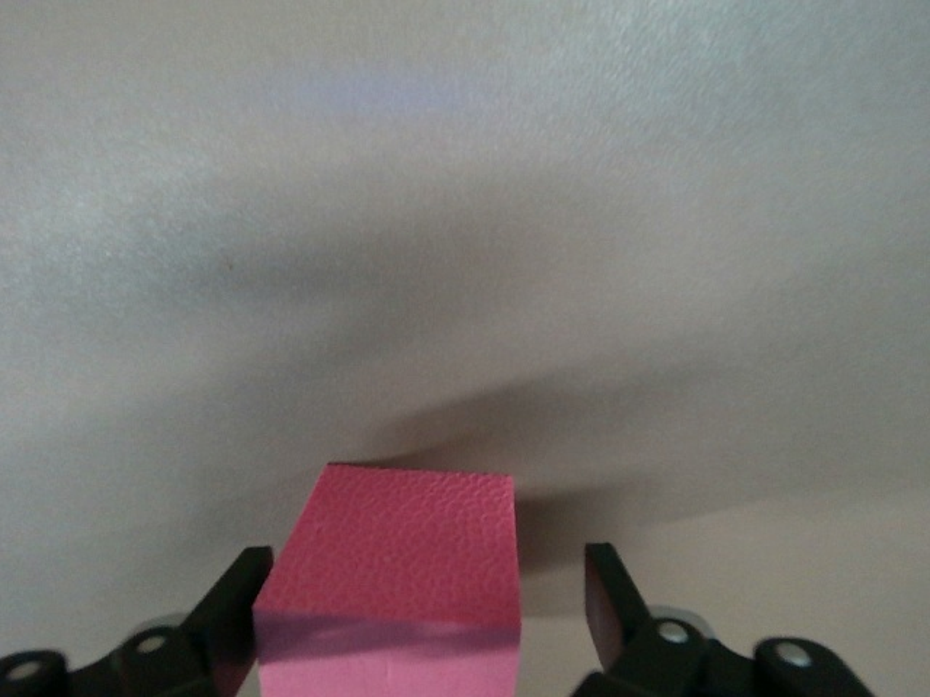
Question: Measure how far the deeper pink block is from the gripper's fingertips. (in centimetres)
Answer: 3.8

